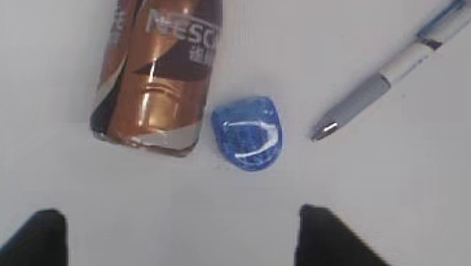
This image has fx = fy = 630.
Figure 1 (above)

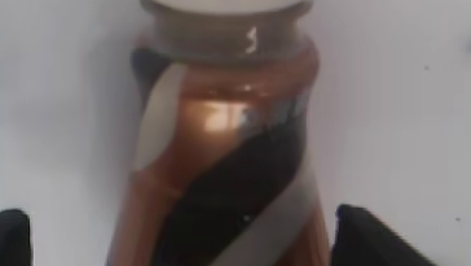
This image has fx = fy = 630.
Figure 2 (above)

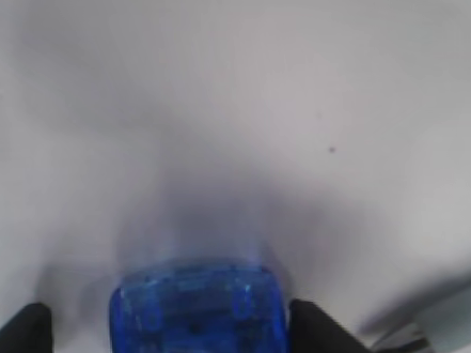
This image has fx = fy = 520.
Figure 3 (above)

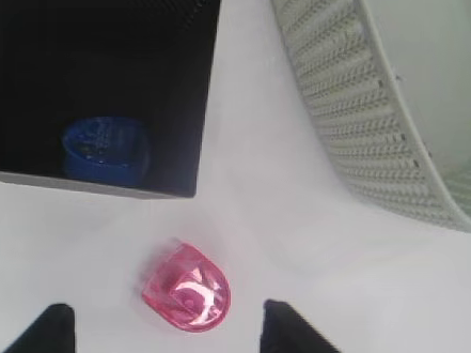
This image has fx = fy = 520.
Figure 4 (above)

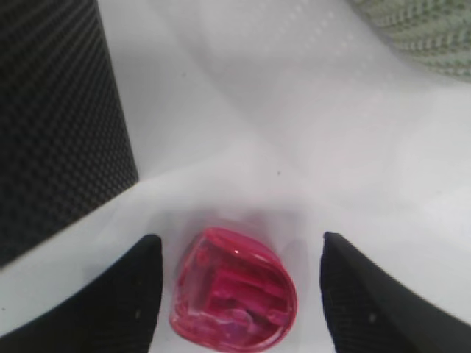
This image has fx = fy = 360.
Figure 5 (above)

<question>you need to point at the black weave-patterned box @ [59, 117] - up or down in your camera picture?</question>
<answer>up</answer>
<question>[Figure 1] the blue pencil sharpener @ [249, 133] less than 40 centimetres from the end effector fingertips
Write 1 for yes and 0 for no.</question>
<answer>1</answer>
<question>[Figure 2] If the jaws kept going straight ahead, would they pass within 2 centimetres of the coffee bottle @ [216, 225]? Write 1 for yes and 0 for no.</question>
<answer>1</answer>
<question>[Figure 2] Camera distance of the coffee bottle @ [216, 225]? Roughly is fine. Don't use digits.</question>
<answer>twelve centimetres</answer>
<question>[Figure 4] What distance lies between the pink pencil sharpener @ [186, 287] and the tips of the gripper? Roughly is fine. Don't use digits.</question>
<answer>thirteen centimetres</answer>
